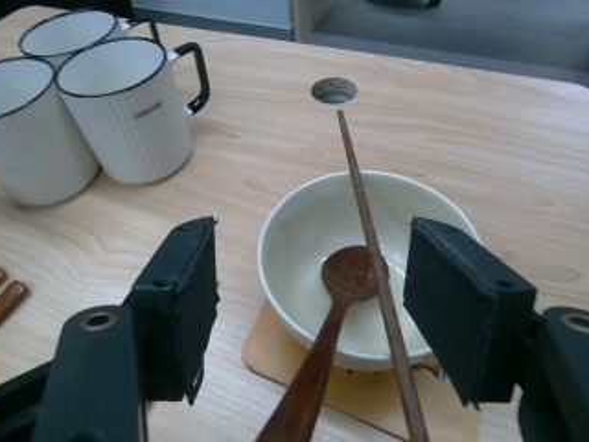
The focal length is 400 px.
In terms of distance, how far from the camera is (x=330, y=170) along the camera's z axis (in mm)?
353

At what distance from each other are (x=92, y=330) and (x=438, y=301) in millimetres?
68

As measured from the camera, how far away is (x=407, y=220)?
0.258 m

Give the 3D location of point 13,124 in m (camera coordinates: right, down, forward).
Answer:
(-0.201, -0.069, 0.275)

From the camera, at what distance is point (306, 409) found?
140 millimetres

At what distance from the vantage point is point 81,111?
288mm

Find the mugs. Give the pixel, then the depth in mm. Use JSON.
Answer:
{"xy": [122, 111], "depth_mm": 288}

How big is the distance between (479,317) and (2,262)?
35.3cm

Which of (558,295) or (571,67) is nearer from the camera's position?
(558,295)

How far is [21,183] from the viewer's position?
12.31 inches

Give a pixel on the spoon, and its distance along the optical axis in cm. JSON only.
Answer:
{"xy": [348, 273], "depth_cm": 25.3}

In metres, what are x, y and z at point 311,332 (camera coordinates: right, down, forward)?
(0.010, 0.067, 0.243)

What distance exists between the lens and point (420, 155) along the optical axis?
36.0 cm

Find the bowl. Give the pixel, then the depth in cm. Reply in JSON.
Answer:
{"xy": [302, 229], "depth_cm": 25.8}

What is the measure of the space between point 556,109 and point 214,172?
0.331 m

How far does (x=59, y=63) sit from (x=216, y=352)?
26.5 centimetres

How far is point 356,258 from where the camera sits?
0.268 metres

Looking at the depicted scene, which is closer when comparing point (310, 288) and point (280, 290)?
point (280, 290)

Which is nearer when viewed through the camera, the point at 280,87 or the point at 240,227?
the point at 240,227

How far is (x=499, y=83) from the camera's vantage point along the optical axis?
421 mm
